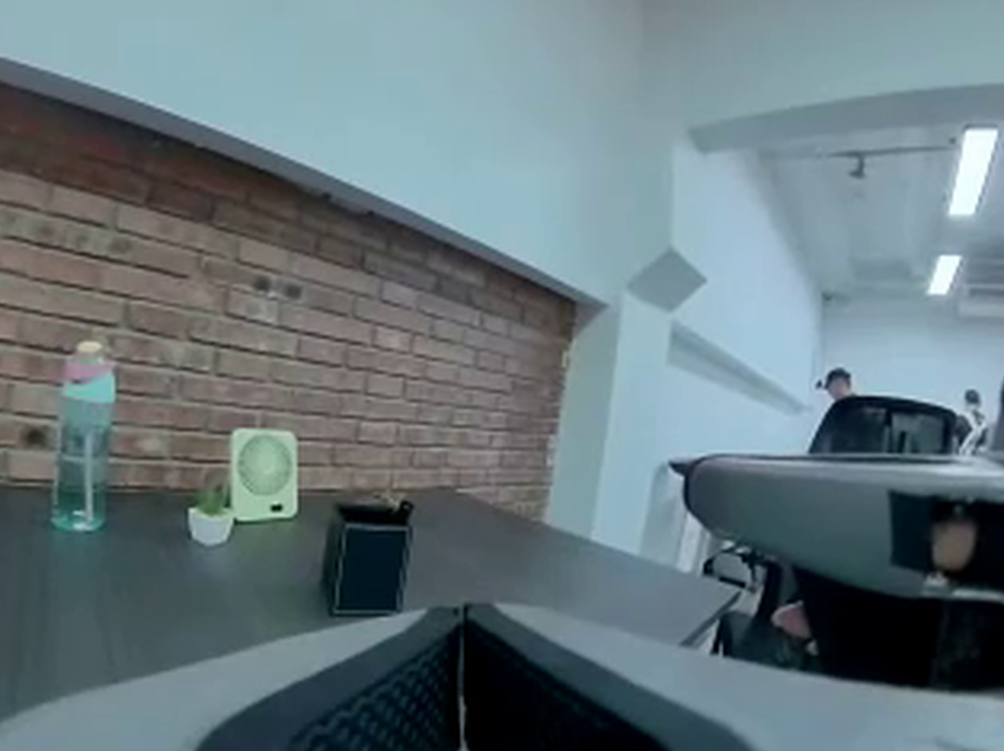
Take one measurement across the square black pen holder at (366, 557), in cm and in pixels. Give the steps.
Actual size ≈ 10.0 cm
Edge pixels: (324, 559), (407, 559)
Size in pixels = 407 − 324 = 83 px
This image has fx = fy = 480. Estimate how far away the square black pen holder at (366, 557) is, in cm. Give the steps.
Distance = focal length × actual size ÷ size in pixels = 480 × 10.0 ÷ 83 = 57.8 cm
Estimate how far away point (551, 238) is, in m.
1.419
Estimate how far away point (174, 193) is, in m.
0.822
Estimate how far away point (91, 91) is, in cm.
60.6
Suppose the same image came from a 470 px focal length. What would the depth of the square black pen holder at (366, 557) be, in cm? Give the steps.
Distance = focal length × actual size ÷ size in pixels = 470 × 10.0 ÷ 83 = 56.6 cm
